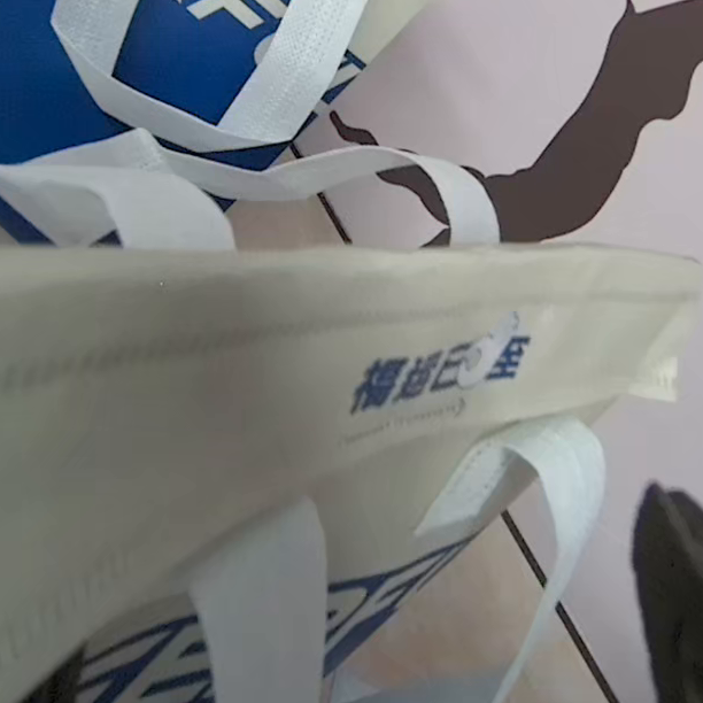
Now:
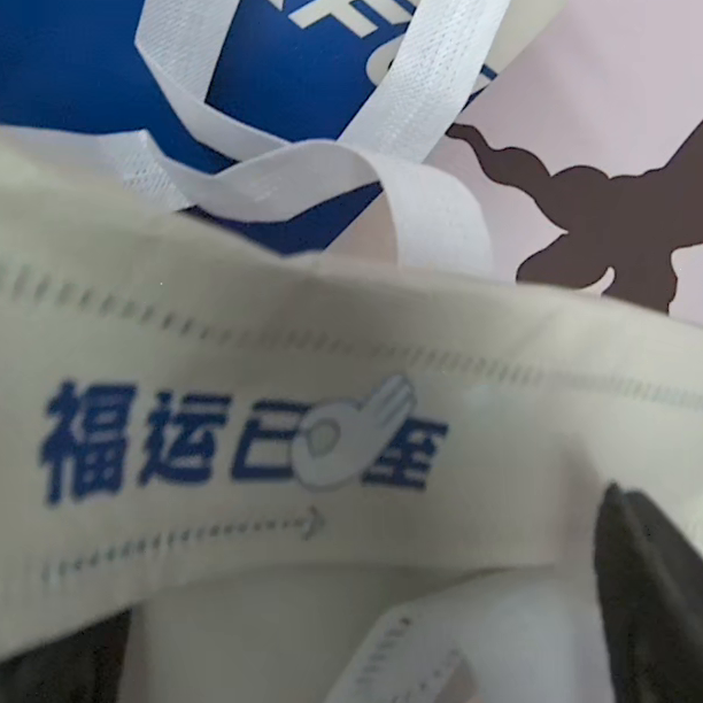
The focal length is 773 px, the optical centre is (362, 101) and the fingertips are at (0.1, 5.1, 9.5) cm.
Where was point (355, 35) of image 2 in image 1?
[244, 26]
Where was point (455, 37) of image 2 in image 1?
[323, 25]
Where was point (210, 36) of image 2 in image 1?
[117, 20]
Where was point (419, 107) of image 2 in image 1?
[293, 83]
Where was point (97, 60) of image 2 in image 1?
[15, 37]
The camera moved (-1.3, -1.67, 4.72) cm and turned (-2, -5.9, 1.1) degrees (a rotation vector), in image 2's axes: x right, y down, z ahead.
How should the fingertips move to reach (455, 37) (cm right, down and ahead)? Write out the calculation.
Same point in image 1: (323, 25)
Lens distortion: small
Corrected for the turn = (323, 25) rotated by (2, 5.9, -1.1) degrees = (401, -2)
Parallax in x = 401 - 455 = -54 px
Pixels from centre = 401 - 362 = 39 px
Depth = (focal length * move right - pixels from centre * move ahead) / parallax = (773 * (-1.3) - 39 * 4.72) / (-54) = (-1004.9 - 184.08) / (-54) = -1188.98 / (-54) = 22.0 cm
Right of the camera = (x - centre x) * depth / focal length = (455 - 362) * 22.0 / 773 = 2.6 cm
Down from the camera = (y - centre y) * depth / focal length = (37 - 101) * 22.0 / 773 = -1.8 cm
From the fingertips = (right, down, depth) - fingertips = (2.6, -1.8, 22.0) - (0.1, 5.1, 9.5) = (2.5, -6.9, 12.5) cm
Is that point where the fingertips would close? no
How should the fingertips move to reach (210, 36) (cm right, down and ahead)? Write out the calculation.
Same point in image 1: (117, 20)
Lens distortion: small, but non-square pixels can throw off triangulation
Depth by eye ≈ 22.8 cm
Right of the camera = (x - centre x) * depth / focal length = (210 - 362) * 22.8 / 773 = -4.5 cm
Down from the camera = (y - centre y) * depth / focal length = (36 - 101) * 22.8 / 773 = -1.9 cm
From the fingertips = (right, down, depth) - fingertips = (-4.5, -1.9, 22.8) - (0.1, 5.1, 9.5) = (-4.6, -7.0, 13.3) cm
Is that point where the fingertips would close? no
